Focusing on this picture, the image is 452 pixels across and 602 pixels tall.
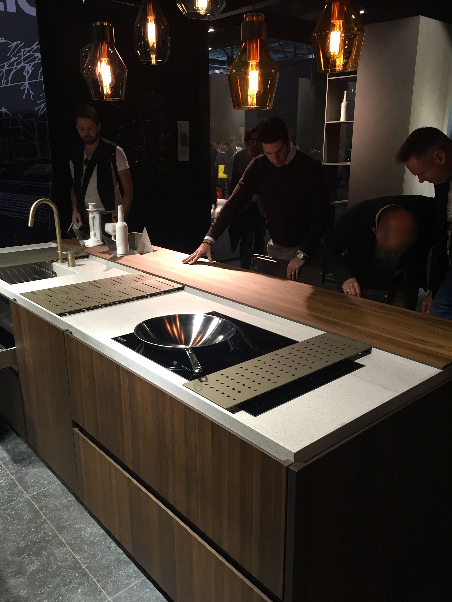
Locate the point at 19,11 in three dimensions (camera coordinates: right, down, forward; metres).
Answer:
(-1.43, -2.00, 3.39)

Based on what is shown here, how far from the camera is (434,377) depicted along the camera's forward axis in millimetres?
1301

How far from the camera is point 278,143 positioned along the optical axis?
286cm

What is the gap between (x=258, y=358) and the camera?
1394 millimetres

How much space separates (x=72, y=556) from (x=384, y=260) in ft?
6.01

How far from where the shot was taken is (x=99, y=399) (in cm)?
163

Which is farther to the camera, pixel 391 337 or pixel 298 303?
pixel 298 303

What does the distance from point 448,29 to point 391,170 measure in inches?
55.8

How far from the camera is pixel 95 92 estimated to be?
2.15m

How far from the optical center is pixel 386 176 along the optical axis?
5.07 meters

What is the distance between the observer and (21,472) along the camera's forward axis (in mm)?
2273

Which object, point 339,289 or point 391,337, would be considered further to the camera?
point 339,289

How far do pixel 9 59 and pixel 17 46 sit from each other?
11cm

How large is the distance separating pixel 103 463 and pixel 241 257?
12.2ft

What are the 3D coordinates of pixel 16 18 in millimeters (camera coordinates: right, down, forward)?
(-1447, -1954, 3402)

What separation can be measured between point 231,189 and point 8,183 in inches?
80.2

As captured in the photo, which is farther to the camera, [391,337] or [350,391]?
[391,337]

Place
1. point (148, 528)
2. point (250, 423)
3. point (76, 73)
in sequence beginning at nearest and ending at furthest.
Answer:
point (250, 423), point (148, 528), point (76, 73)

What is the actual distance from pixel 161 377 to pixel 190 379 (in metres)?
0.08

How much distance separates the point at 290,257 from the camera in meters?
3.19

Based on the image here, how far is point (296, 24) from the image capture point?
4.48 m

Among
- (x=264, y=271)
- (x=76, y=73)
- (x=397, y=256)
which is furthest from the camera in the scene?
(x=76, y=73)

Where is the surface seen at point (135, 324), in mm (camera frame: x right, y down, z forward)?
(-319, 82, 1736)
